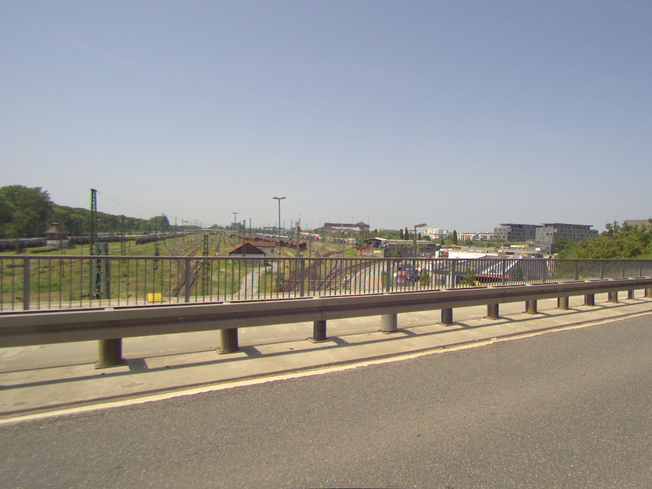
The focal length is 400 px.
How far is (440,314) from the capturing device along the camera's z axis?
285 inches

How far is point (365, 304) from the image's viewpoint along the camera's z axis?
6056mm

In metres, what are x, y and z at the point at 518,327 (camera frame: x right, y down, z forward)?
(3.53, 1.47, 7.13)

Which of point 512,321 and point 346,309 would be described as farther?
point 512,321

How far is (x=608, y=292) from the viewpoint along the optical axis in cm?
1060

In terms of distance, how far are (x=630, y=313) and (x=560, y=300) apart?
1525 millimetres

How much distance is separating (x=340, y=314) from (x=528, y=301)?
503cm

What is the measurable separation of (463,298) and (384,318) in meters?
1.60

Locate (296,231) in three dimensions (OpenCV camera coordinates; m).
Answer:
(-4.35, -1.89, 60.67)

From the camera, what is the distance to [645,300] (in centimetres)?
1060

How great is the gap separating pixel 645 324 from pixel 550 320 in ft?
6.80

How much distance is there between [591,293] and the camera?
11.4 m

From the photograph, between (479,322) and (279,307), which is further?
(479,322)

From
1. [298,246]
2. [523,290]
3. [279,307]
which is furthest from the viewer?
[298,246]

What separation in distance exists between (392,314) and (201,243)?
1438 inches

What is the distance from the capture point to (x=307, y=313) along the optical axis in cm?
553

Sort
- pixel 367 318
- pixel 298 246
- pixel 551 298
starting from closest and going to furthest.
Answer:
pixel 367 318 → pixel 551 298 → pixel 298 246

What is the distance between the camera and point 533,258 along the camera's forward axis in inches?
527

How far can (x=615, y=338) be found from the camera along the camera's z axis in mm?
6457

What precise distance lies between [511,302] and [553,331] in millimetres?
2417

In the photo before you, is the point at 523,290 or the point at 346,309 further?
the point at 523,290

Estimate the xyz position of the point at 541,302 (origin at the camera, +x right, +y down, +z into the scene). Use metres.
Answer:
(5.35, 1.38, 9.62)

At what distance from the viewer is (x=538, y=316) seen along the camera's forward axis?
796 centimetres
